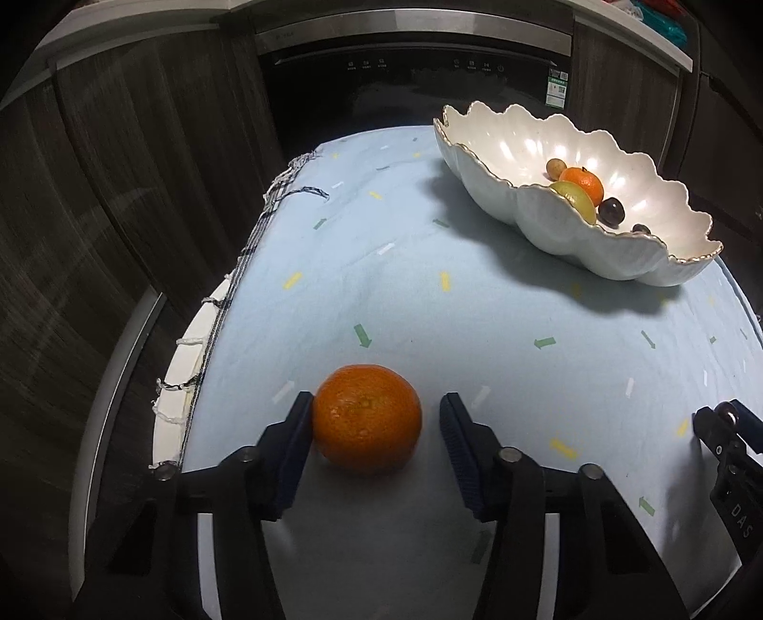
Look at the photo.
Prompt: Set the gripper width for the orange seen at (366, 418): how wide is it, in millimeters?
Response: 41 mm

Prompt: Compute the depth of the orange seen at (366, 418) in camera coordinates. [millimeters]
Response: 96 mm

